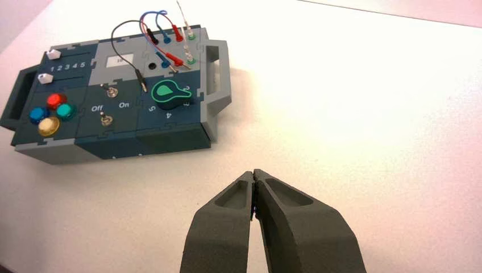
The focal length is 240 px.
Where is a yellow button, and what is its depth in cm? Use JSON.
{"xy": [49, 125], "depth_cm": 37.8}
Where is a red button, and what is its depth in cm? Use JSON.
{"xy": [57, 99], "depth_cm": 39.8}
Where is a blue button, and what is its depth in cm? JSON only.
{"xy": [39, 113], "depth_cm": 39.0}
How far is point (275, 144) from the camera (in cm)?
41.9
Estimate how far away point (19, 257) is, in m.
0.390
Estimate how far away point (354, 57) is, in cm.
47.6
